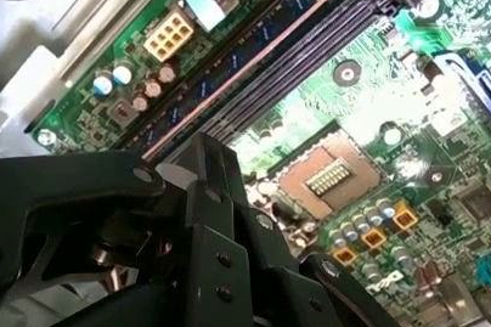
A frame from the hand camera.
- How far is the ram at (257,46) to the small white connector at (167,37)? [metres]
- 0.038 metres.
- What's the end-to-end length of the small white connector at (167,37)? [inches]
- 0.8 inches.
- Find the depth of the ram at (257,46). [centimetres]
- 16.8 centimetres.
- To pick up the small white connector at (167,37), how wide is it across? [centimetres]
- 1.2 centimetres.
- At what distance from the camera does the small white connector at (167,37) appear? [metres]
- 0.187 metres.
